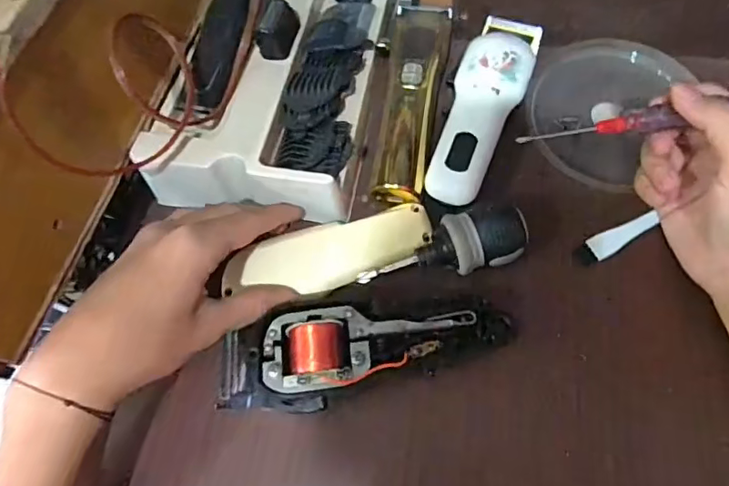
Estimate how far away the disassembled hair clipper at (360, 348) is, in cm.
29.7
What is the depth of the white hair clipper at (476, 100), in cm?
37.6
